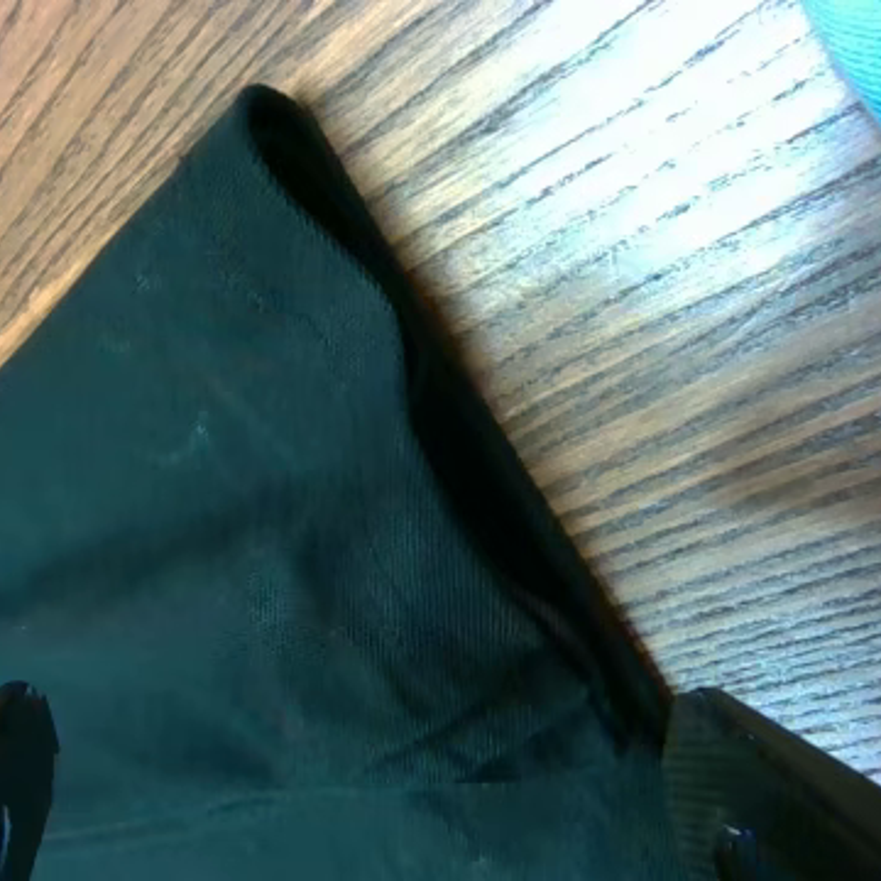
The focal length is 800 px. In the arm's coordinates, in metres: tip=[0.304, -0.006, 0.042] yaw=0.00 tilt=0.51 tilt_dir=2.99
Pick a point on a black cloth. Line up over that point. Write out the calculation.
Black cloth: at (221, 534)
Spot straight below the gripper: (448, 616)
Error right in the image ~ -0.055 m
Error up in the image ~ -0.008 m (as if seen from straight overhead; perspective puts the point's pixel above the landing spot)
Image right, in the arm's axes = (cos(yaw), sin(yaw)) = (cos(0.00), sin(0.00)) = (1.000, 0.000)
Image up, in the arm's axes = (-sin(yaw), cos(yaw)) = (0.000, 1.000)
Move = error right * image right + error up * image up = -0.055 * (1.000, 0.000) + (-0.008) * (0.000, 1.000) = (-0.055, -0.008) m
New position = tip + move = (0.304, -0.006) + (-0.055, -0.008) = (0.249, -0.014) m
Distance to move = sqrt((-0.055)**2 + (-0.008)**2) = 0.056 m
Lined up before moving (within 0.02 m)? 0.056 >= 0.02, so no
